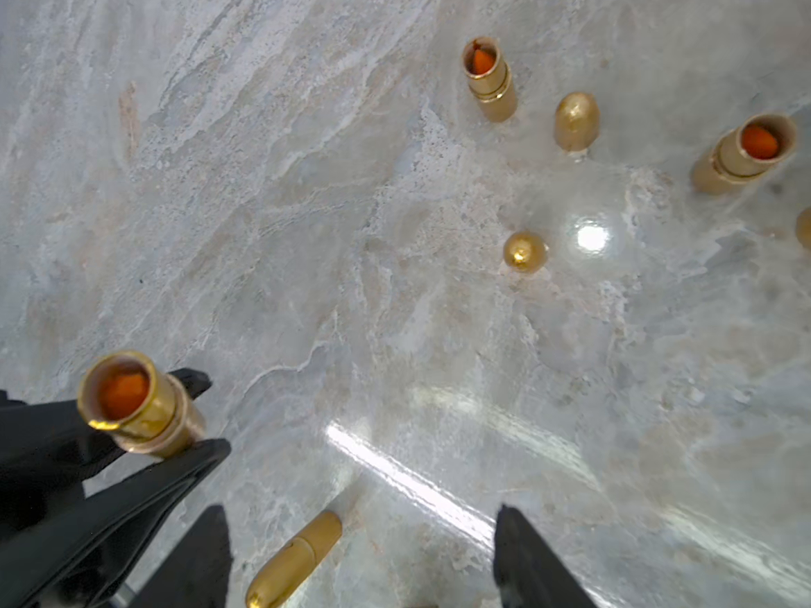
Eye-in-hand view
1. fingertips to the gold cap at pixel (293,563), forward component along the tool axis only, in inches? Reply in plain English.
Projected onto the approach axis, the distance from the fingertips to the gold cap at pixel (293,563) comes to 3.4 inches.
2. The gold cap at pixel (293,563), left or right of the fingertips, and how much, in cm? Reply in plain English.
To line the gripper up with the gold cap at pixel (293,563), it needs to move 3.9 centimeters to the left.
